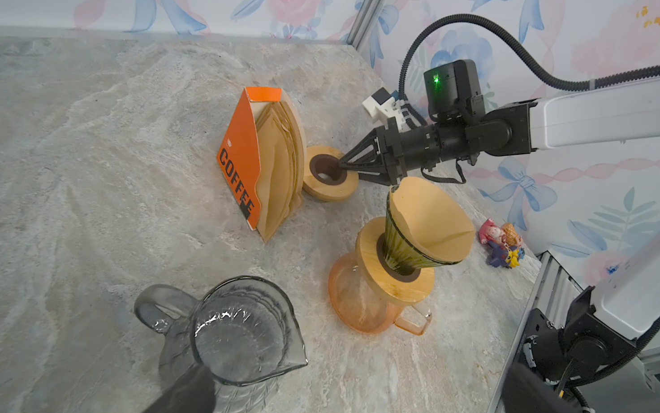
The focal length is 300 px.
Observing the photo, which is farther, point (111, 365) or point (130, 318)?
point (130, 318)

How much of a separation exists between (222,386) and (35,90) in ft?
1.279

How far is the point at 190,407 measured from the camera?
8.5 centimetres

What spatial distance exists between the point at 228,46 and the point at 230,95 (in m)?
0.129

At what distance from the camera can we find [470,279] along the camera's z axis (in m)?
0.514

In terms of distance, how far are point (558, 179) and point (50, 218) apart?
2.732 feet

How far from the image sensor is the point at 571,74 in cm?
54.9

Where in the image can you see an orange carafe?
[358, 300]

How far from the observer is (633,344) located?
0.344m

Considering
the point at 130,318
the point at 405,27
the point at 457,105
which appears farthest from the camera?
the point at 405,27

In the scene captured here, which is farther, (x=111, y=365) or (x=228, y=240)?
(x=228, y=240)

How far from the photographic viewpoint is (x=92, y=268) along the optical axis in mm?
309

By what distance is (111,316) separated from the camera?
29.5 centimetres

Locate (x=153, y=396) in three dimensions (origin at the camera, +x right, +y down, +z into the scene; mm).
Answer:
(-148, 151, 274)

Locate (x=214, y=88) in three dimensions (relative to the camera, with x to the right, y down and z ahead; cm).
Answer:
(-18.2, -17.8, 51.0)

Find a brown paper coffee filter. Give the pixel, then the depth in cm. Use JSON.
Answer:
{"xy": [437, 215], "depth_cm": 32.0}

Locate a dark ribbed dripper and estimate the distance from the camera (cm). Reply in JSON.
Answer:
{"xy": [400, 248], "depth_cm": 28.6}

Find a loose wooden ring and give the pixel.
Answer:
(335, 192)

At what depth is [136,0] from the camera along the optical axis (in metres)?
0.499

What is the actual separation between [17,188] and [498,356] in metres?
0.621

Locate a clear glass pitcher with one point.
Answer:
(241, 332)

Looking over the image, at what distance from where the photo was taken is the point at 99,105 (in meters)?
0.409
